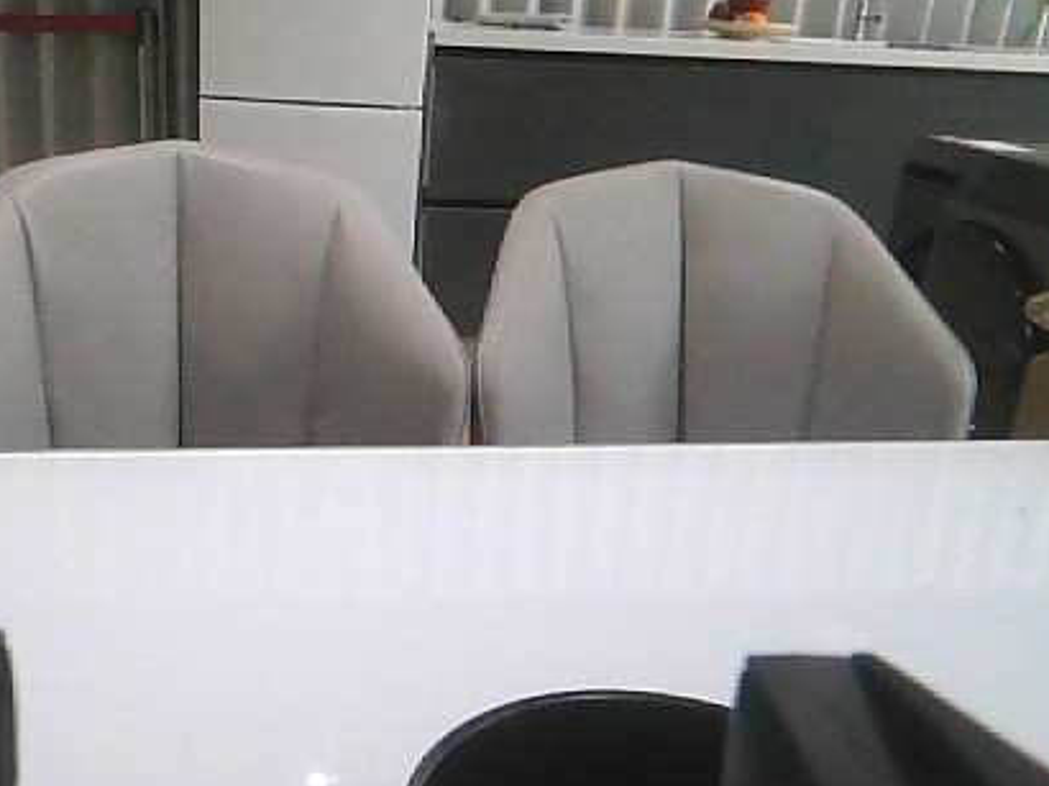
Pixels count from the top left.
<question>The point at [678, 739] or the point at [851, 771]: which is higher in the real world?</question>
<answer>The point at [851, 771] is higher.</answer>
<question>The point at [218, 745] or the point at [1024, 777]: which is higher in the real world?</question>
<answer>It's the point at [1024, 777].</answer>
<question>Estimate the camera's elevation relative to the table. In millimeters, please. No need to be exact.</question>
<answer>It's 335 millimeters up.</answer>
